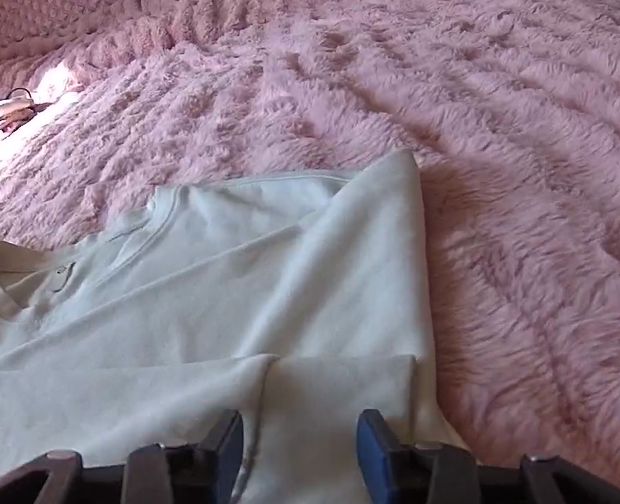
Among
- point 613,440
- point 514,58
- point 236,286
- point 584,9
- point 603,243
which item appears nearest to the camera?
point 613,440

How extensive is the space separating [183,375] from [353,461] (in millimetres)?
87

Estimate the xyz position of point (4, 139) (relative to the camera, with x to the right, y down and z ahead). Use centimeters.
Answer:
(-70.9, -27.9, 103.2)

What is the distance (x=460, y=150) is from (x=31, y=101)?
1.294 metres

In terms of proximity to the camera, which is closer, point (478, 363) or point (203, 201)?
point (478, 363)

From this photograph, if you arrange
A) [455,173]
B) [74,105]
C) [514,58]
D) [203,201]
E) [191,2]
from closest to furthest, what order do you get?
[455,173] → [203,201] → [514,58] → [74,105] → [191,2]

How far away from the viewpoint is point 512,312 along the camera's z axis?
0.193 metres

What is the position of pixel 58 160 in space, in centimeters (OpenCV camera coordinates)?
(-34.9, -13.5, 65.1)

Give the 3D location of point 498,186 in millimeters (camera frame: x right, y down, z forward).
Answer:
(107, -39, 278)

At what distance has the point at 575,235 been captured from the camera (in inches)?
8.65

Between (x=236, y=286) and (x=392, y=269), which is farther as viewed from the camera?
(x=236, y=286)

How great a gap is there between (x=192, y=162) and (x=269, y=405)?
1.027 feet

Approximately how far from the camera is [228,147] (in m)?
0.442

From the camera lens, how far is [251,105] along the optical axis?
0.561 meters

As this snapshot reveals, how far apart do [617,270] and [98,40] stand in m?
1.527

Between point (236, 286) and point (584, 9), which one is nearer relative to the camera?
point (236, 286)

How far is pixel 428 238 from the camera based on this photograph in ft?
0.830

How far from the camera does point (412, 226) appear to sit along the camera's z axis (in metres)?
0.240

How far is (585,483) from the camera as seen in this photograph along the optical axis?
73mm

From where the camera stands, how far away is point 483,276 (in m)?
0.218

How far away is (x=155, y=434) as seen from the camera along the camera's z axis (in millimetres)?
167

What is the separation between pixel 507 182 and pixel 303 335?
151mm

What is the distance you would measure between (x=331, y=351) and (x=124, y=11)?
5.556 ft
